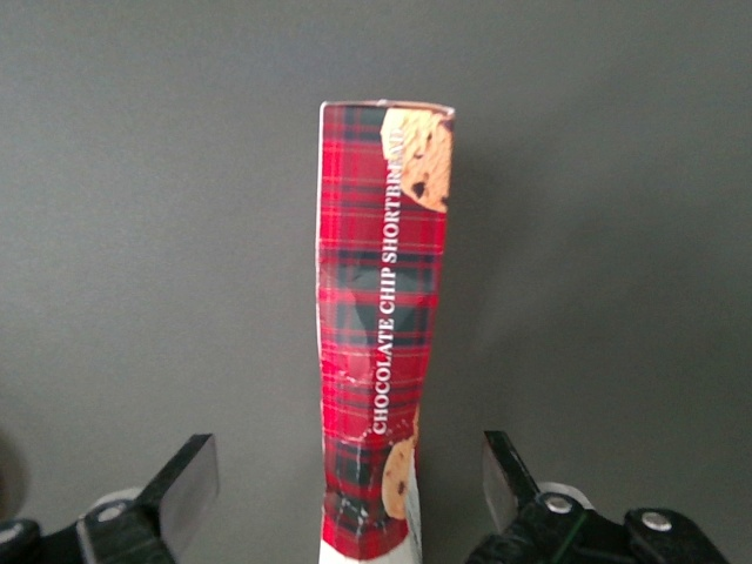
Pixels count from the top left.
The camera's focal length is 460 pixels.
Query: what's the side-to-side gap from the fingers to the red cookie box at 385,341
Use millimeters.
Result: 14 mm right
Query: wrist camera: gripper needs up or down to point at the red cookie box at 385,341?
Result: up
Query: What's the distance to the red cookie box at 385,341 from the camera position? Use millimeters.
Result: 143 mm
